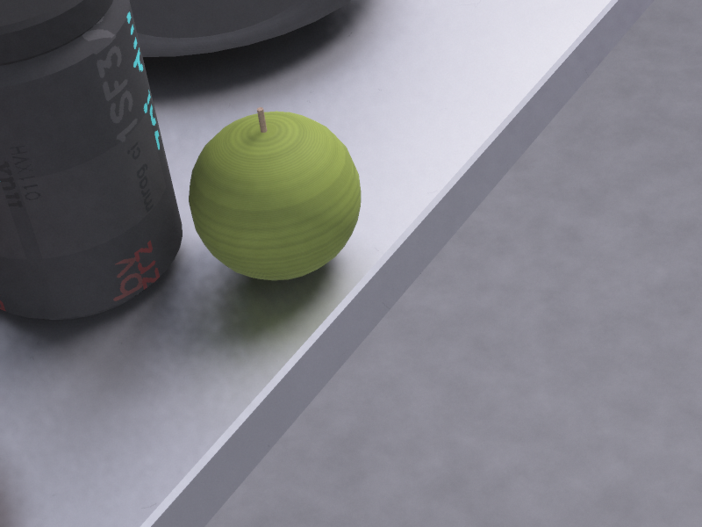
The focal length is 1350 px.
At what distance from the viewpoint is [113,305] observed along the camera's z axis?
543 millimetres

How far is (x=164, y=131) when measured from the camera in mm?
646

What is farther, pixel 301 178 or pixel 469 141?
pixel 469 141

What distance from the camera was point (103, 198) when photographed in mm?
514

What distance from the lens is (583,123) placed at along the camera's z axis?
219.4 cm

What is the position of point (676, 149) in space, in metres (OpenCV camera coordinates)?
(0.509, -0.178, 2.115)

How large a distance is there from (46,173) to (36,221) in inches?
0.89

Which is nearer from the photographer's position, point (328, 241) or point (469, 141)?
point (328, 241)

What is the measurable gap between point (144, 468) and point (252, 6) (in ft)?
1.04

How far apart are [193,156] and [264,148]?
0.386 feet

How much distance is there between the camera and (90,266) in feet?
1.73

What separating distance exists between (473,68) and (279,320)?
0.631 ft

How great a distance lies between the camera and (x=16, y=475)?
487 millimetres

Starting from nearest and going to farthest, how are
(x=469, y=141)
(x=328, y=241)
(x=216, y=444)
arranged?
1. (x=216, y=444)
2. (x=328, y=241)
3. (x=469, y=141)

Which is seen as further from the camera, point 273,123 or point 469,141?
point 469,141

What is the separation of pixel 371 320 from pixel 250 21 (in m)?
0.22

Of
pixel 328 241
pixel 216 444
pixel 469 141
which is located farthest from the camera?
pixel 469 141

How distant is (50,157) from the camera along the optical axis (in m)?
0.49

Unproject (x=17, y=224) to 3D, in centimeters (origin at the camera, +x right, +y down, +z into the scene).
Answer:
(-12.6, -1.5, 51.0)

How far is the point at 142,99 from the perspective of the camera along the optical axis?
51.8 centimetres

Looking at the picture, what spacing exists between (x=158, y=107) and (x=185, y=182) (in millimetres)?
66

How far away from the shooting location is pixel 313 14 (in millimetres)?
680

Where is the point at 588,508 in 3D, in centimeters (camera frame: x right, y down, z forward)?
(28.1, 28.9, 160.1)
